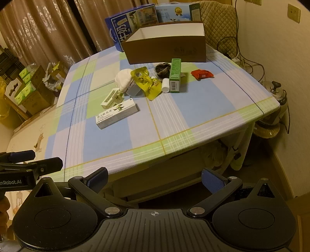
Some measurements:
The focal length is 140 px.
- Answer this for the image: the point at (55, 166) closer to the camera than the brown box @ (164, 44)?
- Yes.
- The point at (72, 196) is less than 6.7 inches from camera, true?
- Yes.
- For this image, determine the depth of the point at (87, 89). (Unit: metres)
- 0.58 metres.
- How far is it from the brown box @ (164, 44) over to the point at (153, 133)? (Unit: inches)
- 14 inches.
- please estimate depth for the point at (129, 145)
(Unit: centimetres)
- 36 centimetres.
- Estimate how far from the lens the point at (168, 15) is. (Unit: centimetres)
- 63 centimetres.
